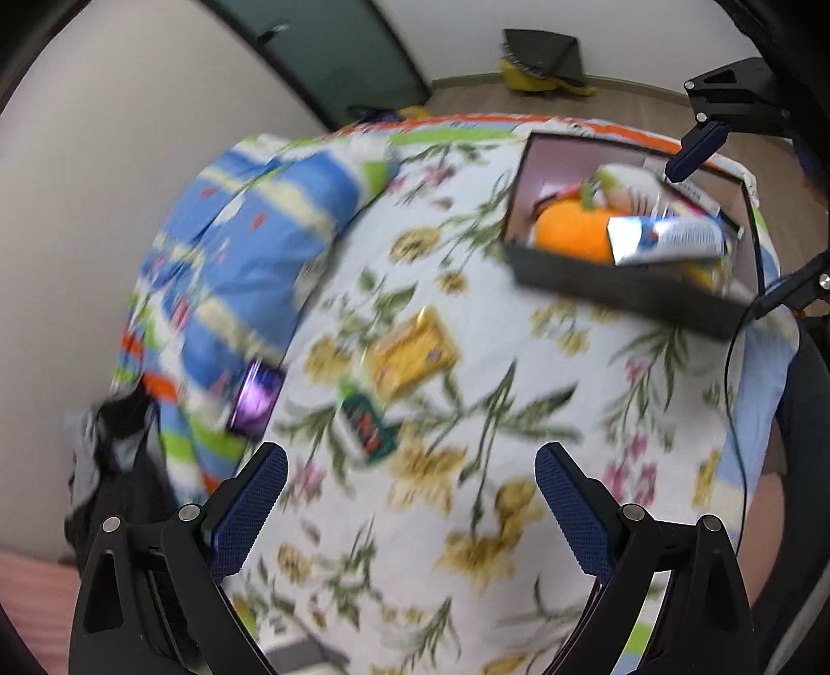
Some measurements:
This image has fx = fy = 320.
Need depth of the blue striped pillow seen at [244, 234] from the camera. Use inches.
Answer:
Approximately 19.3 in.
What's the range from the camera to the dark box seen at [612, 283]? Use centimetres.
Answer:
It's 30.5 cm away.
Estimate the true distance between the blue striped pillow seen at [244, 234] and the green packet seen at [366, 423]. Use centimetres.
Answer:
Around 39.8 cm, point to point.
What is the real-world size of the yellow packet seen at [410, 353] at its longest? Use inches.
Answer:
Roughly 5.4 in at its longest.
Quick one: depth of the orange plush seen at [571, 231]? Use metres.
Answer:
That's 0.312 m.
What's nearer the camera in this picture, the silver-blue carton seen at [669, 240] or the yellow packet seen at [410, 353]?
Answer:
Should be the silver-blue carton.
